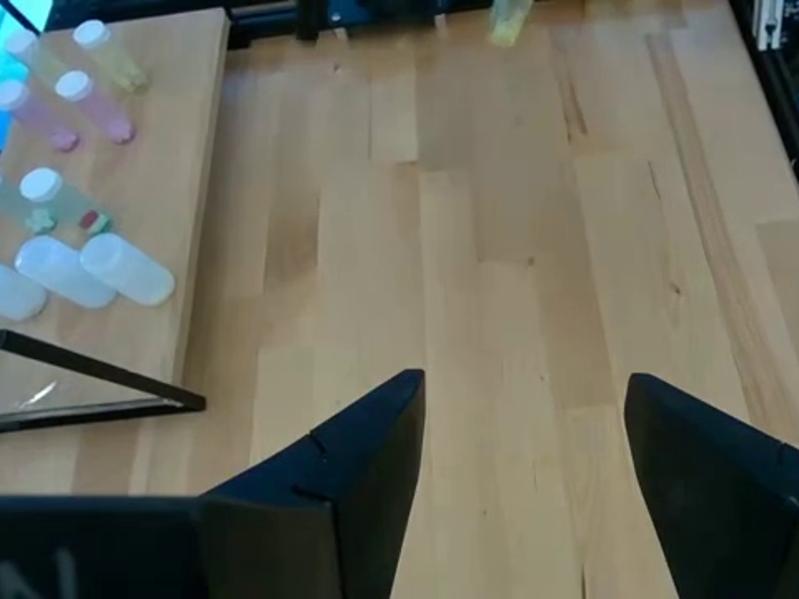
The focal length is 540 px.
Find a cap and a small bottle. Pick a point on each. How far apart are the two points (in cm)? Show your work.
Cap: at (44, 182), depth ≈ 39.5 cm
Small bottle: at (14, 99), depth ≈ 43.0 cm
Offset in the image plane ≈ 9.2 cm
Depth offset = 43.0 - 39.5 = 3.5 cm
Distance = sqrt(offset in the image plane^2 + depth offset^2) = sqrt(9.2^2 + 3.5^2) = 9.8 cm
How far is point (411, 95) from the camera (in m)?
0.539
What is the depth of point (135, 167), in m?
0.472
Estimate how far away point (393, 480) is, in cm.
8.2
